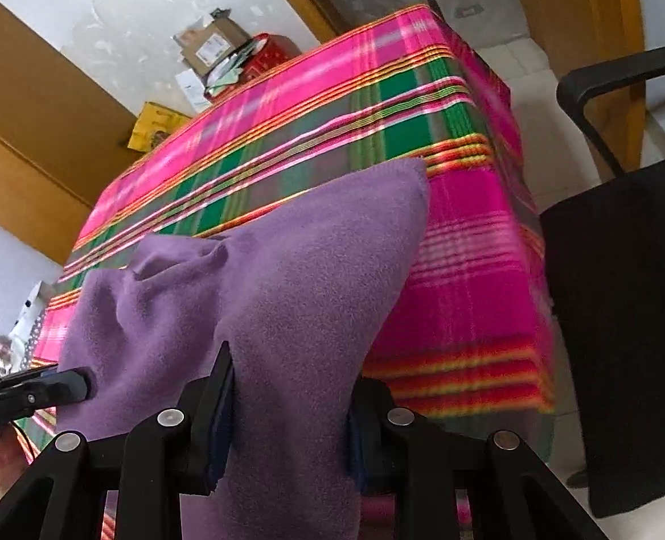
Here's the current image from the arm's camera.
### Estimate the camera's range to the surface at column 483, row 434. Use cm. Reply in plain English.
As far as I can tell, the surface at column 483, row 434 is 12.0 centimetres from the camera.

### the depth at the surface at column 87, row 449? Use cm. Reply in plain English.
The surface at column 87, row 449 lies at roughly 5.8 centimetres from the camera.

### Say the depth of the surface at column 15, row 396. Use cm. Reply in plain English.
The distance from the camera to the surface at column 15, row 396 comes out to 13.0 centimetres.

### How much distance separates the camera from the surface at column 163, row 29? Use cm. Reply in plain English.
Relative to the camera, the surface at column 163, row 29 sits at a depth of 101.4 centimetres.

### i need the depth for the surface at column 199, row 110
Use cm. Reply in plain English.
The camera is separated from the surface at column 199, row 110 by 122.8 centimetres.

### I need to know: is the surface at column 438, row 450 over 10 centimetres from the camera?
No

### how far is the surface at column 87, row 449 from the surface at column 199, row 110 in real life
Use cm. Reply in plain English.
Measured point to point, the surface at column 199, row 110 and the surface at column 87, row 449 are 143.3 centimetres apart.

